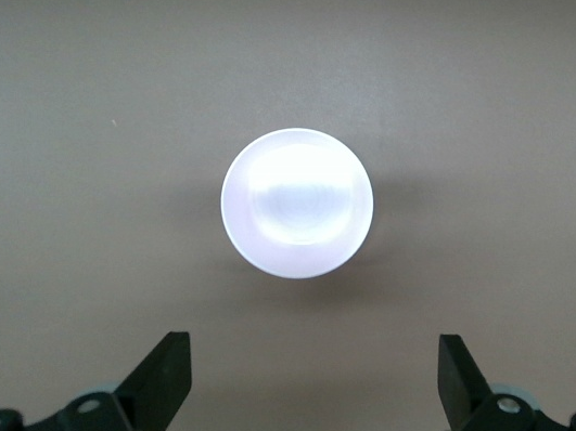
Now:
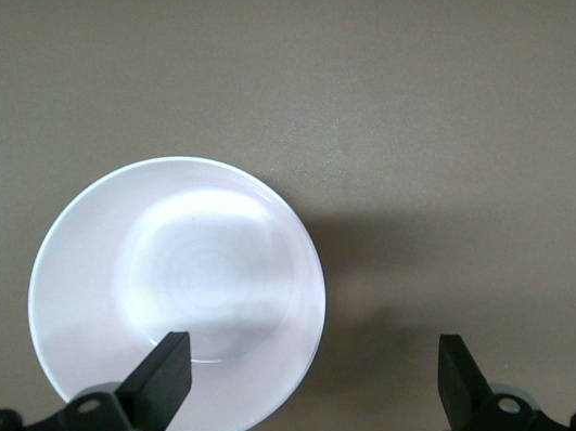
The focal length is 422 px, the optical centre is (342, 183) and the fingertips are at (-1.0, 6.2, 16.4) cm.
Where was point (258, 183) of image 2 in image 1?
[340, 144]
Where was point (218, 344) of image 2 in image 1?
[304, 244]
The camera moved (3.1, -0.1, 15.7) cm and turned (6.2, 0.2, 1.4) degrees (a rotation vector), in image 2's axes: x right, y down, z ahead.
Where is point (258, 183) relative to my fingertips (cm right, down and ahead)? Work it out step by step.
Same point in image 1: (340, 144)
Lens distortion: small
With the camera's turn undone = (340, 144) rotated by (-6.2, -0.2, -1.4) degrees = (338, 190)
Parallax in x = 338 - 258 = 80 px
Pixels from centre = 338 - 342 = -4 px
Depth = (focal length * move right - pixels from centre * move ahead) / parallax = (422 * 3.1 - (-4) * 15.7) / 80 = (1308.2 - (-62.8)) / 80 = 1371 / 80 = 17.1 cm
Right of the camera = (x - centre x) * depth / focal length = (258 - 342) * 17.1 / 422 = -3.4 cm
Down from the camera = (y - centre y) * depth / focal length = (183 - 183) * 17.1 / 422 = 0.0 cm
Offset = (right, down, depth) - fingertips = (-3.4, 0.0, 17.1) - (-1.0, 6.2, 16.4) = (-2.4, -6.2, 0.7) cm
Would the fingertips close on that exact spot? no
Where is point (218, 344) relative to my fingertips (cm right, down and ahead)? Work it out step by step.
Same point in image 1: (304, 244)
Lens distortion: small
With the camera's turn undone = (304, 244) rotated by (-6.2, -0.2, -1.4) degrees = (304, 293)
Parallax in x = 304 - 218 = 86 px
Pixels from centre = 304 - 342 = -38 px
Depth = (focal length * move right - pixels from centre * move ahead) / parallax = (422 * 3.1 - (-38) * 15.7) / 86 = (1308.2 - (-596.6)) / 86 = 1904.8 / 86 = 22.1 cm
Right of the camera: about -6.6 cm
Down from the camera: about 8.6 cm
Offset = (right, down, depth) - fingertips = (-6.6, 8.6, 22.1) - (-1.0, 6.2, 16.4) = (-5.6, 2.4, 5.7) cm
Would the fingertips close on that exact spot? no
